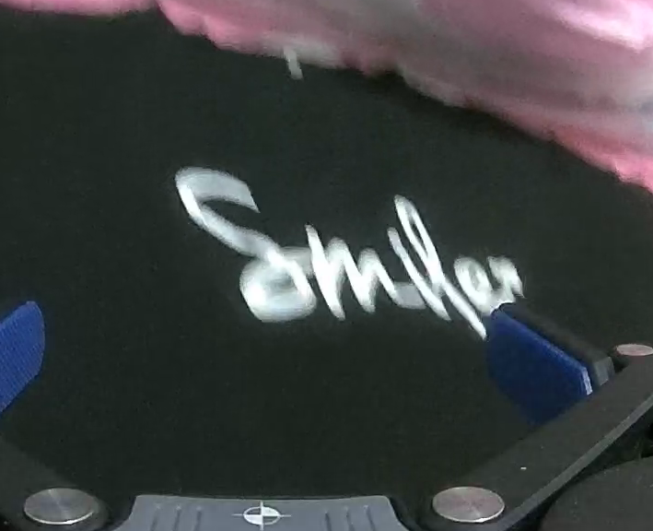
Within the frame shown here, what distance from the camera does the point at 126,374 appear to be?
203mm

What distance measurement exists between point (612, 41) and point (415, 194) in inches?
9.17

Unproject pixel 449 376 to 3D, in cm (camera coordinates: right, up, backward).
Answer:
(4.8, -4.4, -26.6)

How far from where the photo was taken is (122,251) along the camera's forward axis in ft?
0.811

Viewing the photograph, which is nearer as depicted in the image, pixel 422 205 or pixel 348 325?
pixel 348 325

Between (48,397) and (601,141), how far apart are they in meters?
0.562

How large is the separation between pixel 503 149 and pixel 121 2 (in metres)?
0.287

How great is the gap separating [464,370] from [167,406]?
0.125 metres

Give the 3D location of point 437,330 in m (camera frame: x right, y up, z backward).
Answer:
(0.047, -0.028, -0.287)

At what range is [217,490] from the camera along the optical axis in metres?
0.186

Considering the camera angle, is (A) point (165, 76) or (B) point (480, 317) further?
(A) point (165, 76)

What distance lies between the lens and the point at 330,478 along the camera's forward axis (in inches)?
8.09

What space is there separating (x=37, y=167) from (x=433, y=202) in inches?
8.37

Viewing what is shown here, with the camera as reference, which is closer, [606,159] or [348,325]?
[348,325]

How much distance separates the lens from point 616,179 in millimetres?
544

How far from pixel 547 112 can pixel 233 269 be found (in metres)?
0.396

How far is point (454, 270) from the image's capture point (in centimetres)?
32.9

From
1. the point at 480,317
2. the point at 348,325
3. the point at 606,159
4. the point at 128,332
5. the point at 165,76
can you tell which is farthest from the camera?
the point at 606,159

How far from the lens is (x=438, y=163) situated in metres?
0.420

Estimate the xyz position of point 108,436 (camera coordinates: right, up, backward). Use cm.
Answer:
(-6.0, -4.9, -18.3)

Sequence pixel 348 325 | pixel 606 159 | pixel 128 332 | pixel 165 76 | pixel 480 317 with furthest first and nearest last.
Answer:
pixel 606 159, pixel 165 76, pixel 480 317, pixel 348 325, pixel 128 332

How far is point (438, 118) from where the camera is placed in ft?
1.568

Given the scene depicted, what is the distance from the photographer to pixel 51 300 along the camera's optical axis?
8.34 inches
